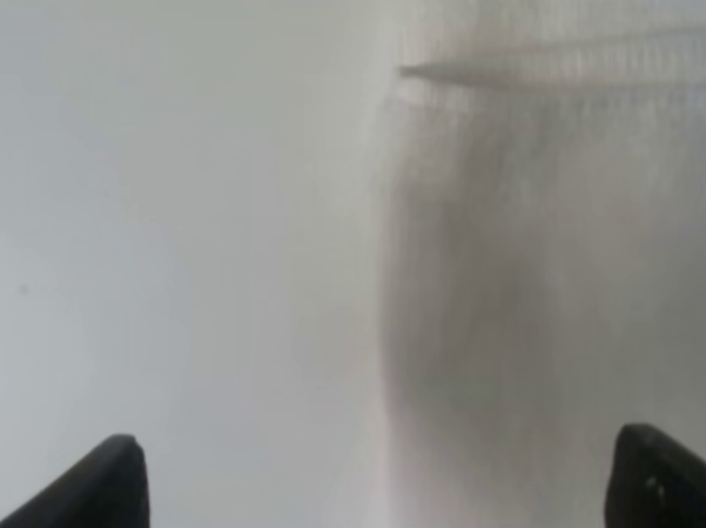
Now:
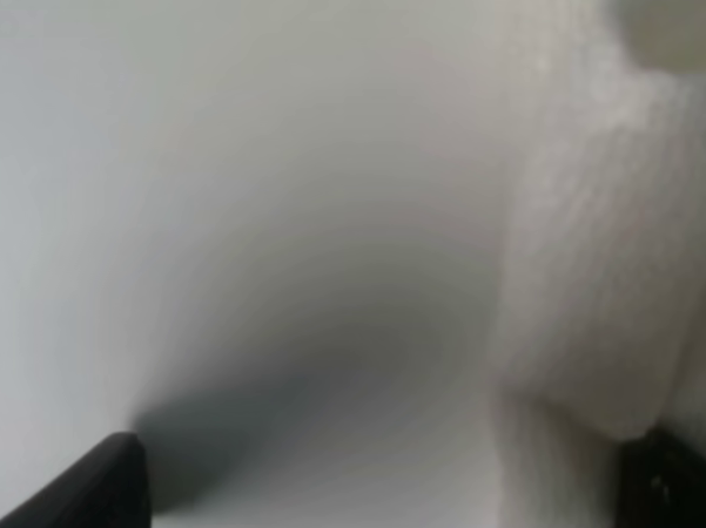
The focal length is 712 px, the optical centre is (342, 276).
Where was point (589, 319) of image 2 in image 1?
[441, 291]
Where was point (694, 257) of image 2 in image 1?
[498, 257]
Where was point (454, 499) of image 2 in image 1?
[360, 417]
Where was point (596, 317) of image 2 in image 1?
[445, 290]
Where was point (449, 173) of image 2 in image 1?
[365, 204]
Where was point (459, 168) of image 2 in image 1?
[371, 202]
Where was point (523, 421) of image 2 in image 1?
[404, 358]
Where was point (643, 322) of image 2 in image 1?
[471, 294]
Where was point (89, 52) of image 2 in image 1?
[167, 121]
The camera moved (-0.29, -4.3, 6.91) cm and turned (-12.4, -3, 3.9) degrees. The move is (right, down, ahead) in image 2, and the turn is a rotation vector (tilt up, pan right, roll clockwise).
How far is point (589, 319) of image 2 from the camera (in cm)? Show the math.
Same point in image 1: (441, 291)
Lens distortion: small
With the camera's turn undone = (441, 291) rotated by (12.4, 3, -3.9) degrees = (477, 126)
Disparity in y = 126 - 319 = -193 px
Pixels from centre = 126 - 276 = -150 px
Depth = (focal length × move down - pixels from centre × move ahead) / disparity = (712 × (-4.3) - (-150) × 6.91) / (-193) = (-3061.6 - (-1036.5)) / (-193) = -2025.1 / (-193) = 10.5 cm
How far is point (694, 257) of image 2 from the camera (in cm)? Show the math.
Same point in image 1: (498, 257)
Lens distortion: small
With the camera's turn undone = (498, 257) rotated by (12.4, 3, -3.9) degrees = (536, 86)
Disparity in y = 86 - 257 = -171 px
Pixels from centre = 86 - 276 = -190 px
Depth = (focal length × move down - pixels from centre × move ahead) / disparity = (712 × (-4.3) - (-190) × 6.91) / (-171) = (-3061.6 - (-1312.9)) / (-171) = -1748.7 / (-171) = 10.2 cm
